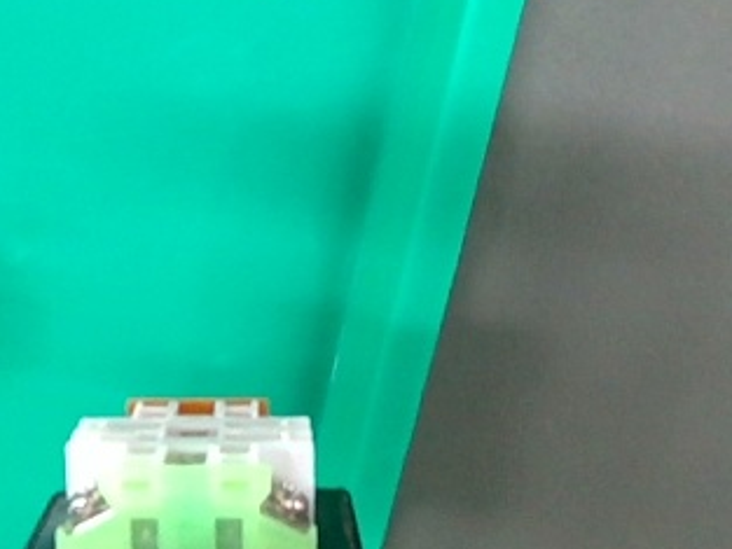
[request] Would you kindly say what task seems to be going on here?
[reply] The exact task isn't clear, but the gripper seems to be positioned over a green, tray-like surface.
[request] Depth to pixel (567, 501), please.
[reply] 32.4 cm
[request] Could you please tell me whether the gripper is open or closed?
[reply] I'm sorry, but it isn't clear from this view whether the gripper is open or closed.
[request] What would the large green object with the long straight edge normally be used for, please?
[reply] It looks like a tray, which is normally used for holding or carrying items.
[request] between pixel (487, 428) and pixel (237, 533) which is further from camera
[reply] pixel (487, 428)
